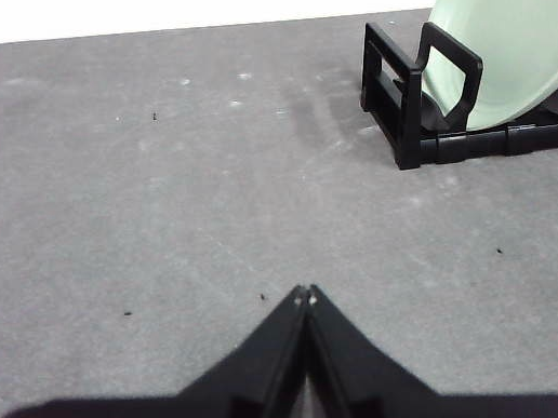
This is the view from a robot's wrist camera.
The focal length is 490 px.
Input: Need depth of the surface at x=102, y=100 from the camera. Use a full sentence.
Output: The estimated depth of the surface at x=102, y=100 from the camera is 498 mm.
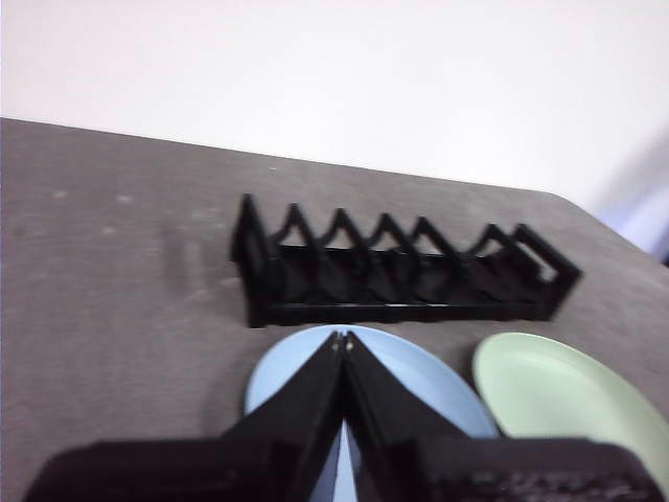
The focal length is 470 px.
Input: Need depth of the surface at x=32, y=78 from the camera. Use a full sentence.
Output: The estimated depth of the surface at x=32, y=78 from the camera is 626 mm.
